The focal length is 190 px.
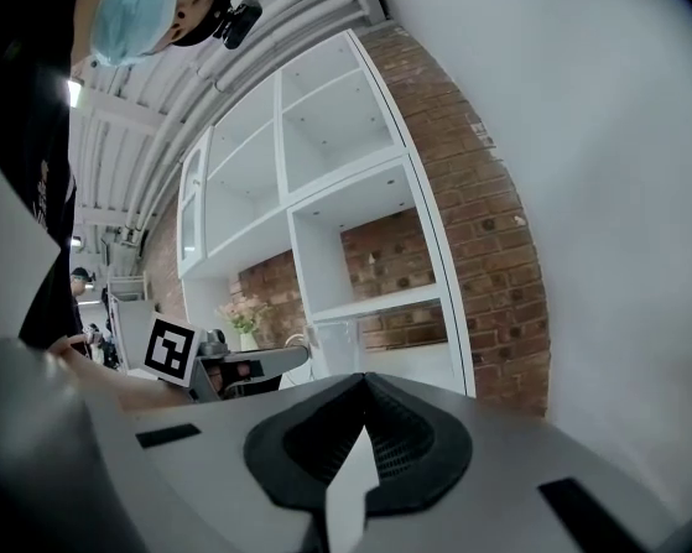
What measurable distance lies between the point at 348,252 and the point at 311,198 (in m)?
0.33

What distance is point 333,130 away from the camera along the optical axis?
549mm

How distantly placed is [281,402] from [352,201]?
419mm

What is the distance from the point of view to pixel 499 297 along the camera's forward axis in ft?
1.53

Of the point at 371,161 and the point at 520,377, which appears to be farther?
the point at 520,377

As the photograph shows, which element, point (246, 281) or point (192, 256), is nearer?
point (192, 256)

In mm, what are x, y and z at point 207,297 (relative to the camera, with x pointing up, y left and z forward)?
(-98, 681, 814)

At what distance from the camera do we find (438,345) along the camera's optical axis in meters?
0.48

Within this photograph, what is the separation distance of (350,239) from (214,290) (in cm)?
73.4

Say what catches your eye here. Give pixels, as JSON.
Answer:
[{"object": "cup", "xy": [334, 338]}]

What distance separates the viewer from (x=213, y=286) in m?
0.86

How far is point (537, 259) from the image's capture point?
16.02 inches

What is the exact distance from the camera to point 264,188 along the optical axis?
0.79 metres

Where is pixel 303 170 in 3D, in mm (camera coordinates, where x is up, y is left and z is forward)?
(305, 125, 497)

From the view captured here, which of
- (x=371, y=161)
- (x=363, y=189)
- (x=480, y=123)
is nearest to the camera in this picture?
(x=371, y=161)

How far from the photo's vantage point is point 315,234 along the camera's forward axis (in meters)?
0.48

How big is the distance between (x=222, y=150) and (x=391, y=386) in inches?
42.21

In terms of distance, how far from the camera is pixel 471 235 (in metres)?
0.51
